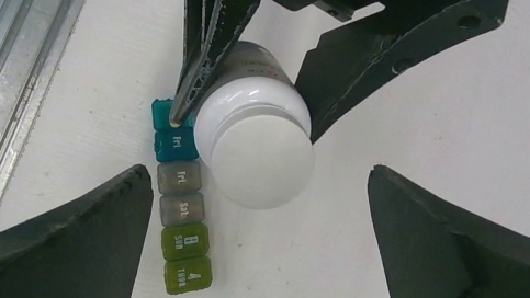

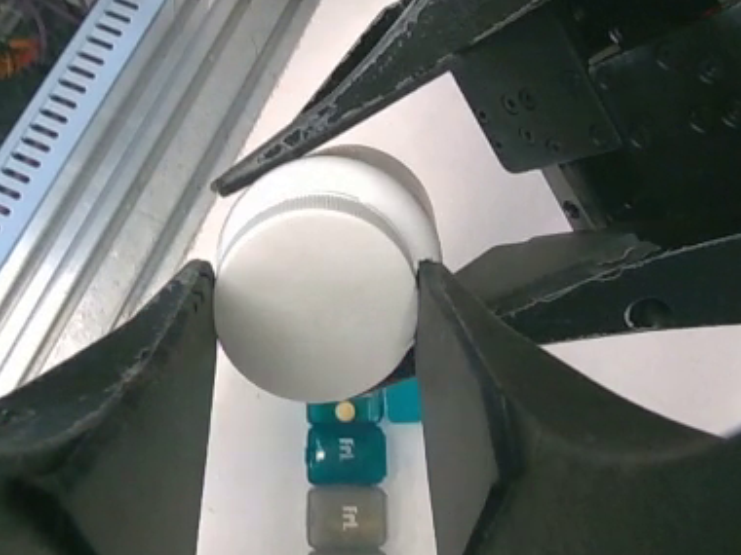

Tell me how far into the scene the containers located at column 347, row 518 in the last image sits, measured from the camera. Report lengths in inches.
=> 14.3
